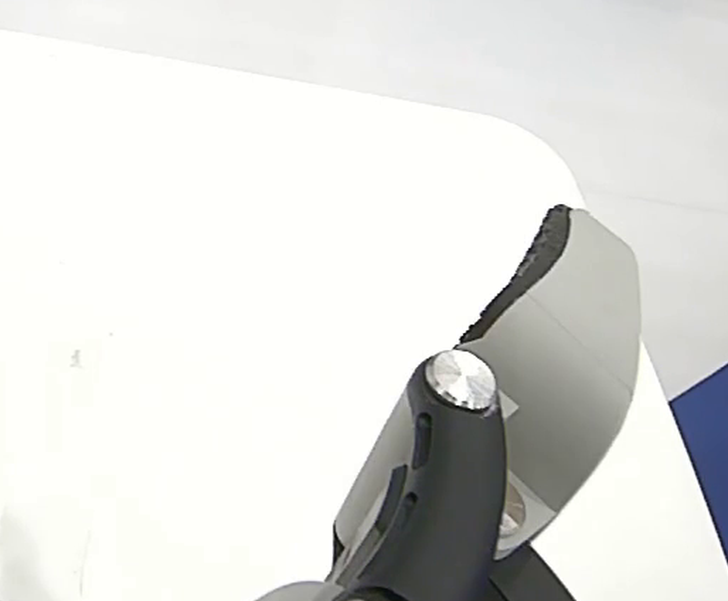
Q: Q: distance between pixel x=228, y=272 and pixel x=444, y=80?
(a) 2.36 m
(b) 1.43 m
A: (b) 1.43 m
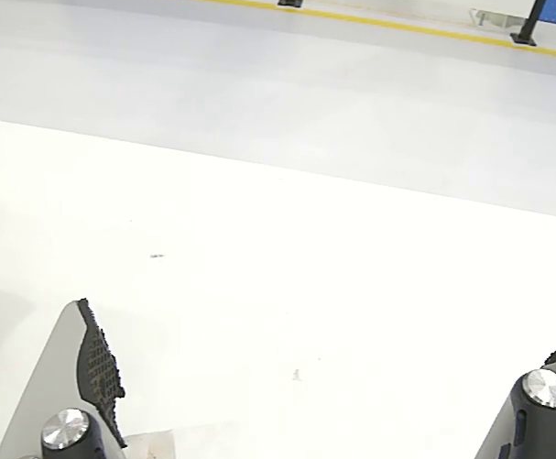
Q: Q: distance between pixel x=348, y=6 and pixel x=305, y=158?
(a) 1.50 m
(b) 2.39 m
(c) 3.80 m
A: (a) 1.50 m
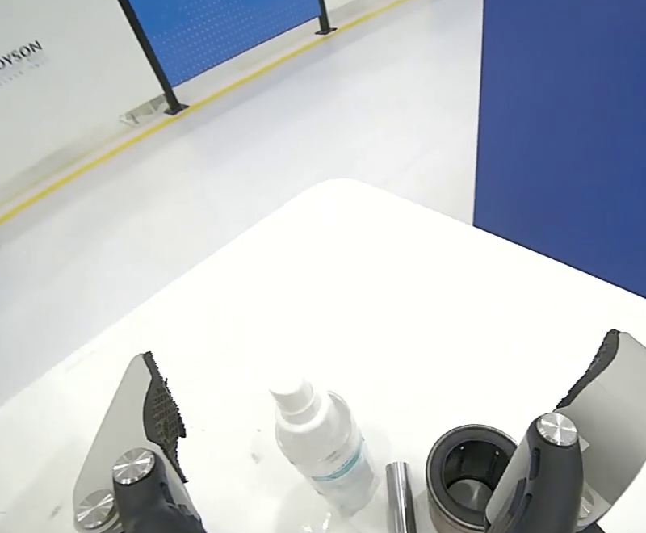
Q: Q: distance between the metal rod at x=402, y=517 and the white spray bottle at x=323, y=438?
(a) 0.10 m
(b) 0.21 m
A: (a) 0.10 m
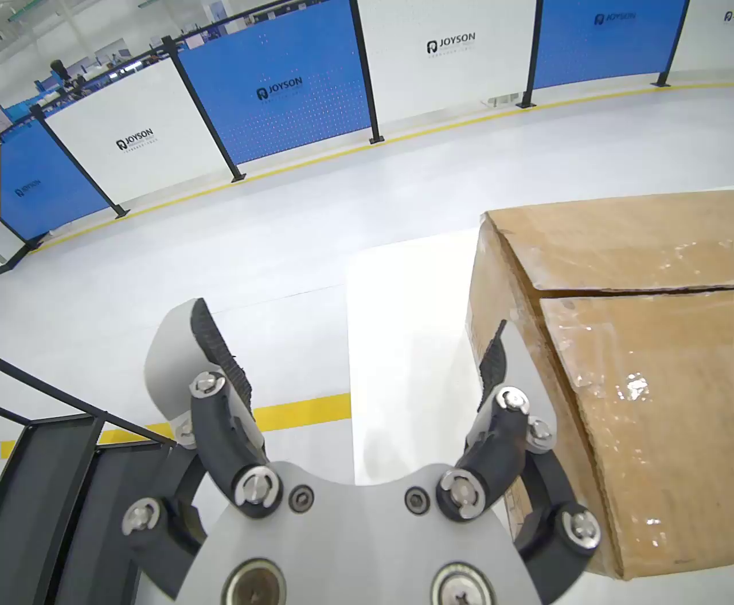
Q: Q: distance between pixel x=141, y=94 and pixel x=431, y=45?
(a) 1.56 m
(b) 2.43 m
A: (b) 2.43 m
